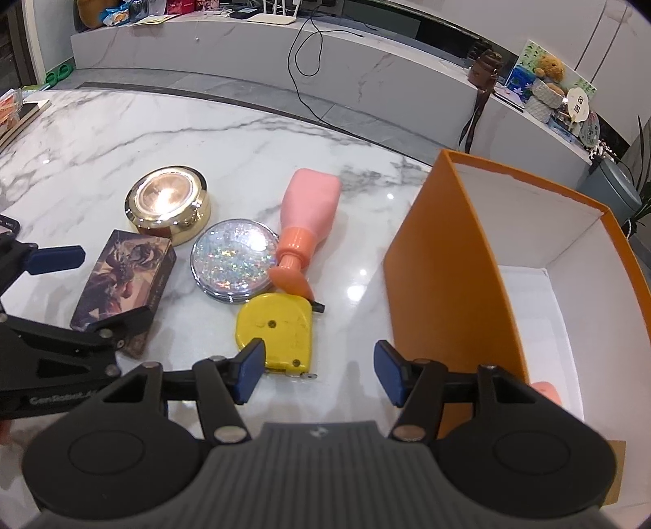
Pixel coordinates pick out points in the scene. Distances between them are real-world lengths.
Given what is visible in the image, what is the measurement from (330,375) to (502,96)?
1.242 metres

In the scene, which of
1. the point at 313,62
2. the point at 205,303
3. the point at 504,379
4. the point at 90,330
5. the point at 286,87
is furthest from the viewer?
the point at 286,87

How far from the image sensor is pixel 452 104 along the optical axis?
0.970 m

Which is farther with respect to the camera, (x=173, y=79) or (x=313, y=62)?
(x=173, y=79)

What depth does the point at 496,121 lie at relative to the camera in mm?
938

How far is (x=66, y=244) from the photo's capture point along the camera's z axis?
0.215 metres

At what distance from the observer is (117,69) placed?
1.302m

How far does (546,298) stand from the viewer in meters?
0.263

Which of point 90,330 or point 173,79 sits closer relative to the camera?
point 90,330

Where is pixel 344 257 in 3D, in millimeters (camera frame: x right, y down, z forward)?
(19, -12, 251)

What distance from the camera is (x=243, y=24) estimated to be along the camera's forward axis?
37.98 inches

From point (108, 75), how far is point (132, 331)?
207.8cm

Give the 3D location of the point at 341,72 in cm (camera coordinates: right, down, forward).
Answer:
(8.3, -80.3, 104.1)

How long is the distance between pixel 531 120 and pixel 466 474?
130.3cm

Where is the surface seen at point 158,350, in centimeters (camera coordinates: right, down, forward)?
(-11.3, 5.5, 18.7)

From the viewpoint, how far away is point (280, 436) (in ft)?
0.175

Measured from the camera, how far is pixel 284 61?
42.27 inches

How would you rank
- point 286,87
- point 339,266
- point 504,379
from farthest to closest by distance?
1. point 286,87
2. point 339,266
3. point 504,379

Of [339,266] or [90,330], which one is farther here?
[339,266]

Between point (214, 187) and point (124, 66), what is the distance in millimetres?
1957

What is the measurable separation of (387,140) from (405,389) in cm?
115.3

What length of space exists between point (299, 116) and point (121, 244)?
1.065 m

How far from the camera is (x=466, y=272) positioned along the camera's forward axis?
0.442 feet
